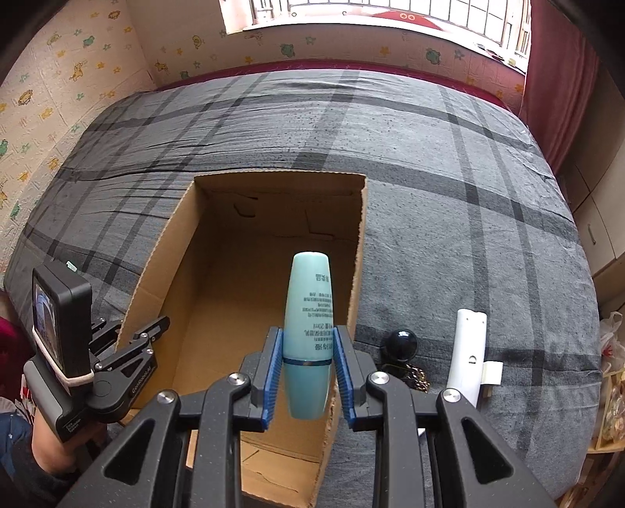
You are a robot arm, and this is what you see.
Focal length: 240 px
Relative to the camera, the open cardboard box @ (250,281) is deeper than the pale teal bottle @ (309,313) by 0.203 metres.
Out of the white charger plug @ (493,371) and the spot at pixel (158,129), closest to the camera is the white charger plug @ (493,371).
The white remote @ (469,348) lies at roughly 0.234 metres from the camera.
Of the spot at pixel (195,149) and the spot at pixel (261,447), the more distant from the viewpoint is the spot at pixel (195,149).
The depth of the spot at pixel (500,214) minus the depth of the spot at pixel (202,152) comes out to -0.159 metres.
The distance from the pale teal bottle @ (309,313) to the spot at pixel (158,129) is 0.855 metres.
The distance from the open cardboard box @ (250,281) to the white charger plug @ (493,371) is 0.338 metres.
